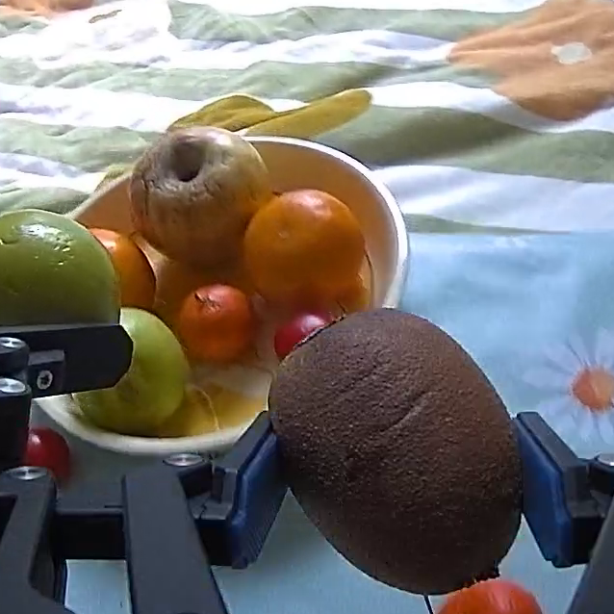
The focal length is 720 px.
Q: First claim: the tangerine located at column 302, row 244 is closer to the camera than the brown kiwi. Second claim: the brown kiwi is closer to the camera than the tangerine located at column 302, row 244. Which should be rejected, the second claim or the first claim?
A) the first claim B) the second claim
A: A) the first claim
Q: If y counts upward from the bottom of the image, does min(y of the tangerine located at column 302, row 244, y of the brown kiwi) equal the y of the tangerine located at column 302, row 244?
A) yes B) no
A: B) no
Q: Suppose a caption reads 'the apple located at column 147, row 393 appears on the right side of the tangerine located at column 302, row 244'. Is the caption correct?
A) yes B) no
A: B) no
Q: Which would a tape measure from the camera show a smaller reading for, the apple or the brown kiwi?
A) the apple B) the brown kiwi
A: B) the brown kiwi
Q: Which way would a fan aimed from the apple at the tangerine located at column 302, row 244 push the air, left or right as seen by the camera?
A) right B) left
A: A) right
